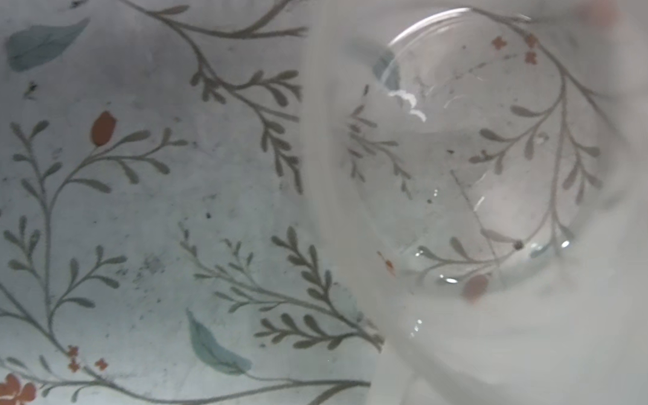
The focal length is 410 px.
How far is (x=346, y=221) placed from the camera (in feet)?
0.439

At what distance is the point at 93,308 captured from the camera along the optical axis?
148mm

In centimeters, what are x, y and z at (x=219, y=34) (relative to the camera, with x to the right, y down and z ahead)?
(-3.3, -5.0, 13.6)

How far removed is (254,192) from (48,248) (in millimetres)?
75

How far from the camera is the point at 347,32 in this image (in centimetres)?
13.0

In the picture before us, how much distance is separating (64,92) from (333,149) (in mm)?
92

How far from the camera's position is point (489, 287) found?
12.8cm

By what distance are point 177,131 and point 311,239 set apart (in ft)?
0.182

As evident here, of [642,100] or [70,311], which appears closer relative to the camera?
[642,100]

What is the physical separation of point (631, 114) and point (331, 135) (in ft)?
0.308

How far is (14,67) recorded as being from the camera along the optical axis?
14.6 centimetres

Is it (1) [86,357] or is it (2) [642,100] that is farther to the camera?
(1) [86,357]

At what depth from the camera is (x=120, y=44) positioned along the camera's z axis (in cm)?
14.1

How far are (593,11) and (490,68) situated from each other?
0.034 m

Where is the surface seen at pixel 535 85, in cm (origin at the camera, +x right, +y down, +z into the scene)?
(6.7, -3.4, 12.3)

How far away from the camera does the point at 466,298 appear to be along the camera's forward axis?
0.130 m

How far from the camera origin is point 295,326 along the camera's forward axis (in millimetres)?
139

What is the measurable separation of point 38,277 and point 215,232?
0.216 ft

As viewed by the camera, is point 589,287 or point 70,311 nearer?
point 589,287

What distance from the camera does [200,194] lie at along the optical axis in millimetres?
140

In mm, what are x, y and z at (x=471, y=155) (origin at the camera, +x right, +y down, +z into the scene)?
(48, -14, 127)
